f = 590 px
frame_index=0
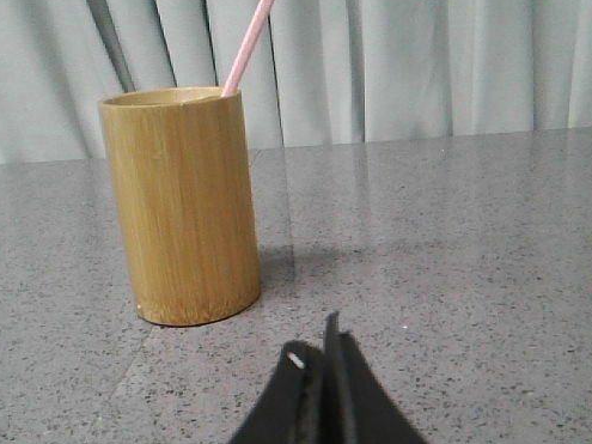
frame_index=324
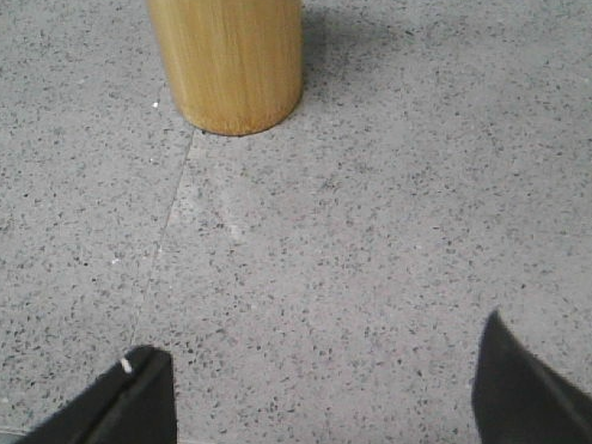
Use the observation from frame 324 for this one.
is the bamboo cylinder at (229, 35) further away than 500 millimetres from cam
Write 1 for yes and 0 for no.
0

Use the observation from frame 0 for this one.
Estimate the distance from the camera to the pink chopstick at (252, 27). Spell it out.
Three hundred thirty-five millimetres

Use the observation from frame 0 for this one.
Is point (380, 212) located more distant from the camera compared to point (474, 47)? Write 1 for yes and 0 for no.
0

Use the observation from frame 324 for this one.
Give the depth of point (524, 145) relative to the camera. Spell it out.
Three hundred thirty-eight millimetres

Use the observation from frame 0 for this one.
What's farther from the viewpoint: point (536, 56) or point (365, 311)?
Point (536, 56)

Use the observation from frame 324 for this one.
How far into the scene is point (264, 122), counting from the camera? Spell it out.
Three hundred forty-four millimetres

